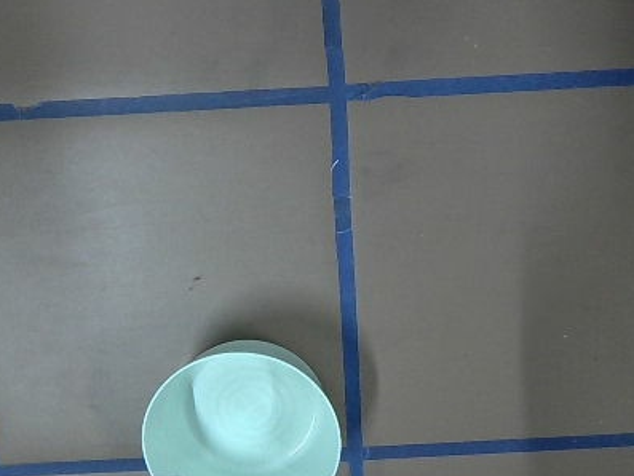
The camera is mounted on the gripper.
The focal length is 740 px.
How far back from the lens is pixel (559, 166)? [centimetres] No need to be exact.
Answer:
43 centimetres.
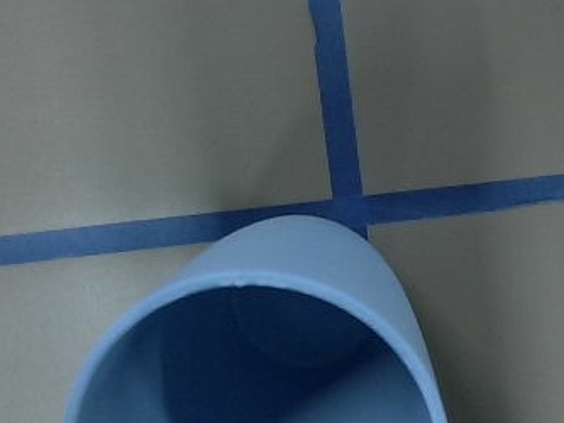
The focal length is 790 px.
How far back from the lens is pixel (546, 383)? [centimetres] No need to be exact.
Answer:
27 centimetres.
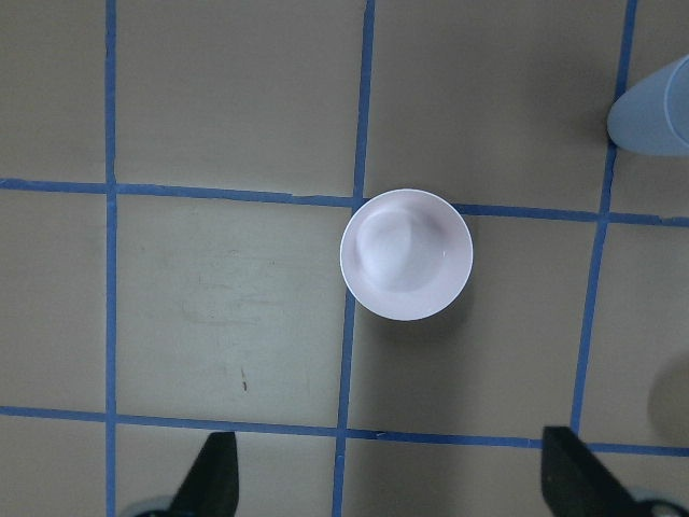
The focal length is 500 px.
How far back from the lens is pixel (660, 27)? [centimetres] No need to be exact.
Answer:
45 centimetres.
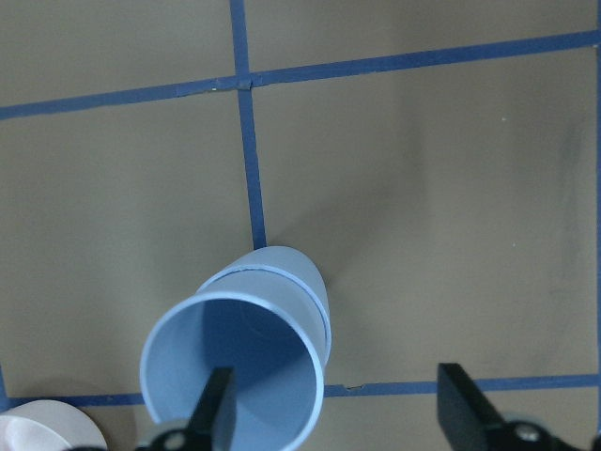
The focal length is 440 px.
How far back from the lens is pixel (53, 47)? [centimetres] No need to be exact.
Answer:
32 centimetres.
